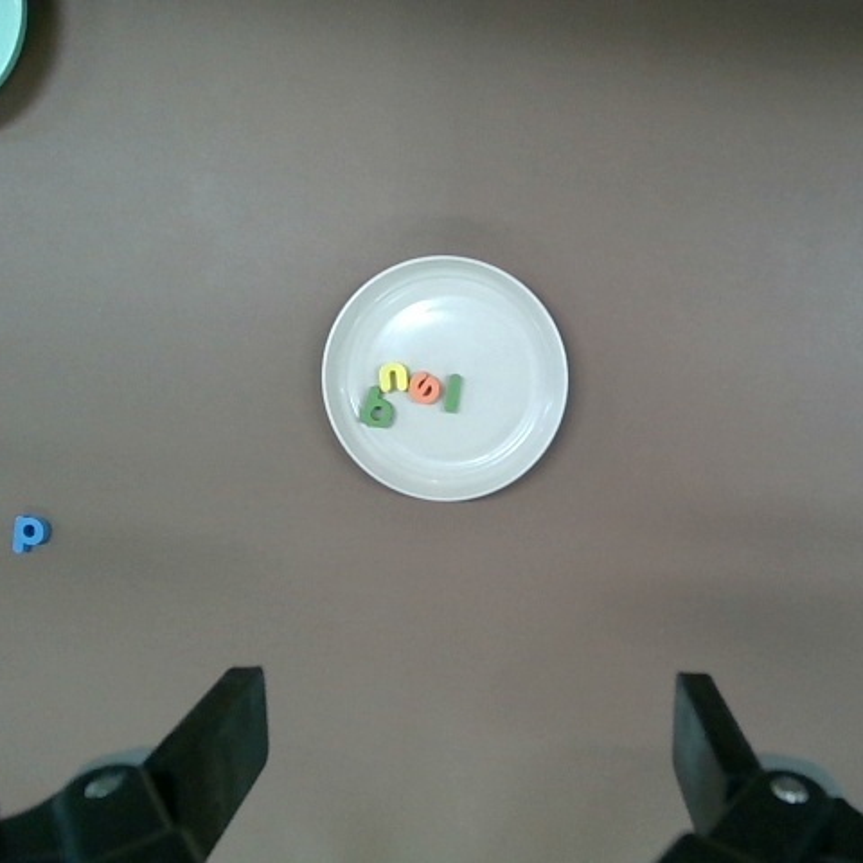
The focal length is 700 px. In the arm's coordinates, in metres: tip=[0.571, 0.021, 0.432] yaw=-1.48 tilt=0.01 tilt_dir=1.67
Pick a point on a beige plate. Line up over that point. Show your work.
Beige plate: at (484, 450)
Spot straight below the gripper: (507, 446)
Error right in the image: about -0.020 m
Error up in the image: about -0.003 m
Image right, in the arm's axes = (cos(yaw), sin(yaw)) = (cos(-1.48), sin(-1.48)) = (0.091, -0.996)
Image up, in the arm's axes = (-sin(yaw), cos(yaw)) = (0.996, 0.091)
Move = error right * image right + error up * image up = -0.020 * (0.091, -0.996) + (-0.003) * (0.996, 0.091) = (-0.005, 0.020) m
New position = tip + move = (0.571, 0.021) + (-0.005, 0.020) = (0.566, 0.041) m
Distance to move = sqrt((-0.005)^2 + 0.020^2) = 0.021 m
Lined up to begin with (within 0.02 m)? 0.021 >= 0.02, so no
